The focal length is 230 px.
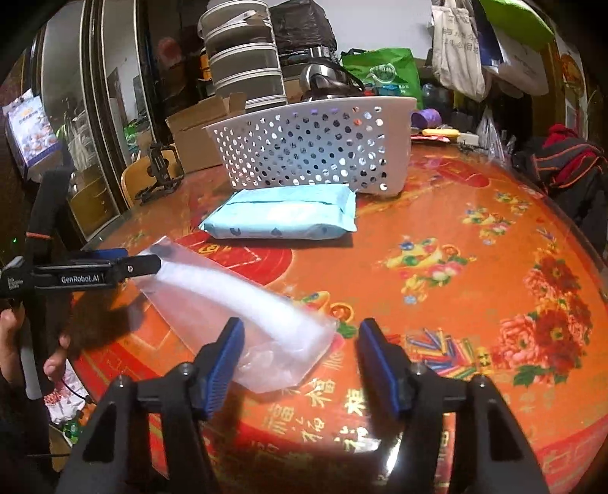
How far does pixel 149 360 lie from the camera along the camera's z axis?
0.134 metres

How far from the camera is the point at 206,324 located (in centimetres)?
15.0

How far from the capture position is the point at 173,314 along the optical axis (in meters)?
0.164

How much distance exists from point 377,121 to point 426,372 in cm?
22.4

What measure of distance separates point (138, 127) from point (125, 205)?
100.9 centimetres

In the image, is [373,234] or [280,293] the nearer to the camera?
[280,293]

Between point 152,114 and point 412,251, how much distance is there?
120.1cm

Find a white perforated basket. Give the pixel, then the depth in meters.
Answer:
(315,148), 0.245 meters

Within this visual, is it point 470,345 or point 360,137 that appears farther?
point 360,137

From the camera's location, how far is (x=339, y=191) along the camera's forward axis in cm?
23.2

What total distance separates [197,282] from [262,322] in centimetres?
7.5

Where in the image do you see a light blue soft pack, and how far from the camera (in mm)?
(285, 217), 204 mm

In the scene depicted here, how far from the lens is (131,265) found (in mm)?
161

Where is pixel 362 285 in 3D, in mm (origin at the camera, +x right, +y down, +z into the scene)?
(44, 18, 164)

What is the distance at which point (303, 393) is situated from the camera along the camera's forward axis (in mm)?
109

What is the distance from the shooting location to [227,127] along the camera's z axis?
271mm

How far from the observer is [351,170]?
24.9cm

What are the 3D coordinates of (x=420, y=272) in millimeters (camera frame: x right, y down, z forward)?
(92, 9, 163)

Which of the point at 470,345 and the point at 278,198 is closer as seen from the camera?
the point at 470,345
